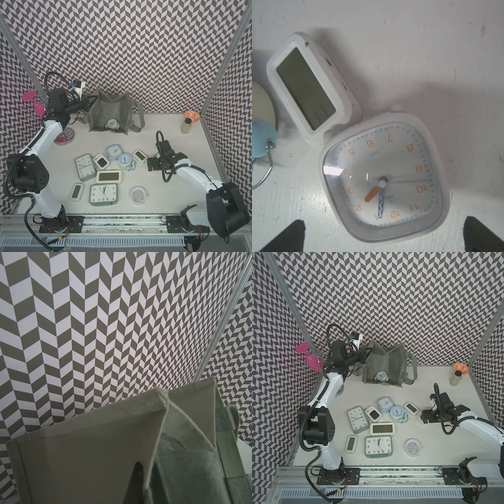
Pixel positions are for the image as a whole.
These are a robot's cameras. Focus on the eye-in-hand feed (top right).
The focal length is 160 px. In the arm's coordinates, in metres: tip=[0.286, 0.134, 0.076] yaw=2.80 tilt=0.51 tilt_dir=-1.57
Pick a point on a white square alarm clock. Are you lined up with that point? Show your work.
White square alarm clock: at (383, 180)
Going straight down, the gripper lands at: (377, 204)
Gap right in the image ≈ 0.006 m
Gap up in the image ≈ 0.019 m
Image right, in the arm's axes = (cos(yaw), sin(yaw)) = (cos(2.80), sin(2.80)) = (-0.942, 0.335)
Image up, in the arm's axes = (-sin(yaw), cos(yaw)) = (-0.335, -0.942)
Move = gap right × image right + gap up × image up = 0.006 × (-0.942, 0.335) + 0.019 × (-0.335, -0.942) = (-0.012, -0.016) m
New position = tip + move = (0.286, 0.134) + (-0.012, -0.016) = (0.274, 0.118) m
Distance to move = √((-0.012)² + (-0.016)²) = 0.02000 m
Lined up (within 0.02 m)? 0.02000 ≥ 0.02, so no
